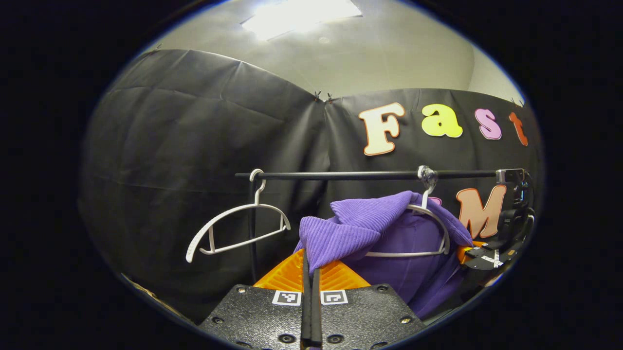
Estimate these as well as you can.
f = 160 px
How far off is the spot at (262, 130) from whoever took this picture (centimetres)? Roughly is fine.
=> About 62 cm.
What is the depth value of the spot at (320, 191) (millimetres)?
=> About 824 mm.
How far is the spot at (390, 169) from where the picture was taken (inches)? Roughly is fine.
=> About 27 in.
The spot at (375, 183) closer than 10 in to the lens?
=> No.
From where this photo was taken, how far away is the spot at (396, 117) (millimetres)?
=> About 701 mm.
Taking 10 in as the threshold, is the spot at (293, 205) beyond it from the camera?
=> Yes.
